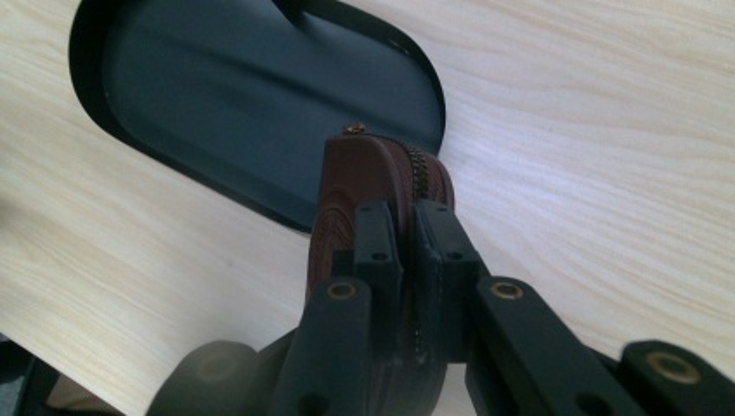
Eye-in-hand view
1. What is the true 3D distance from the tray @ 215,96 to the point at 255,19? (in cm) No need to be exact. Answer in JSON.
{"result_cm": 7}
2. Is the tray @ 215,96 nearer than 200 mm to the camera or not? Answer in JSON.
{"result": false}
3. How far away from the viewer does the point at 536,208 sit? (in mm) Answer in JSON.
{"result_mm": 256}
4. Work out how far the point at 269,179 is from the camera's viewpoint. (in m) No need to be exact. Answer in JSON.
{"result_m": 0.29}
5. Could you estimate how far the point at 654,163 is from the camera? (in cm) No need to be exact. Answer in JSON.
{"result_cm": 24}
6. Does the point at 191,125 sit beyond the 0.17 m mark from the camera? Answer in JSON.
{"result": true}
